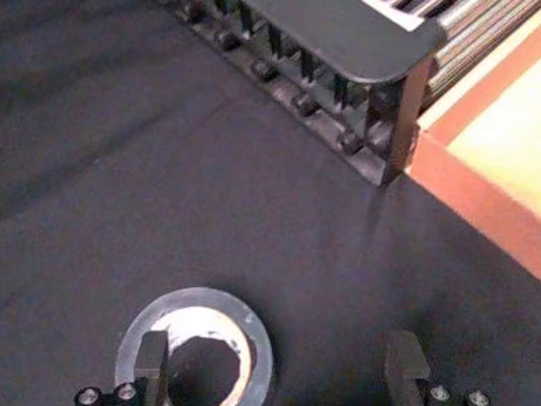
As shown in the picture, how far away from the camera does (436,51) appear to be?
188 millimetres

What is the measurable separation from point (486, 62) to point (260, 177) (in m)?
0.11

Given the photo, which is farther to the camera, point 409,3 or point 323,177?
point 409,3

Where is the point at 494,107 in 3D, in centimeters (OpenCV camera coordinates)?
(10.9, -4.7, 26.5)

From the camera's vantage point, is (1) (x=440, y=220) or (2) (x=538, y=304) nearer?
(2) (x=538, y=304)

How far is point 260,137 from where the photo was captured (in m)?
0.27

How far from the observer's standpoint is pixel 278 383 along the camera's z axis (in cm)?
21.7

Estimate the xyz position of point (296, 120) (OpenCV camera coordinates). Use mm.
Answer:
(13, -42, 275)

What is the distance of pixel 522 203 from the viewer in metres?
0.21

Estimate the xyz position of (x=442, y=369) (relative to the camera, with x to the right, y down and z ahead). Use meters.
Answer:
(0.066, 0.064, 0.213)

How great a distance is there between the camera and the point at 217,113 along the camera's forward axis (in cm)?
28.3

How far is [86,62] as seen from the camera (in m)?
0.31

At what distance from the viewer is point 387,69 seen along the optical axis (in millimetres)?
178

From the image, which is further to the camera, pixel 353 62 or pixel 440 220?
pixel 440 220

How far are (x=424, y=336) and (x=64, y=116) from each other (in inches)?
8.41

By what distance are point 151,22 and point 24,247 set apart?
0.15 metres

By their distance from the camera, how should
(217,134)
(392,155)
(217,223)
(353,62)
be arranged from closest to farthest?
(353,62) → (392,155) → (217,223) → (217,134)

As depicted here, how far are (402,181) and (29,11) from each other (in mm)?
256

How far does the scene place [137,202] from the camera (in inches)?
10.32

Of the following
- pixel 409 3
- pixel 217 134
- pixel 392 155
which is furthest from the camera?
pixel 409 3

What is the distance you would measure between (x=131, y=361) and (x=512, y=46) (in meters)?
0.20

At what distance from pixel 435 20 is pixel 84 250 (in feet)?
0.59

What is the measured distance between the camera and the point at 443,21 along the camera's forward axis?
0.20 m
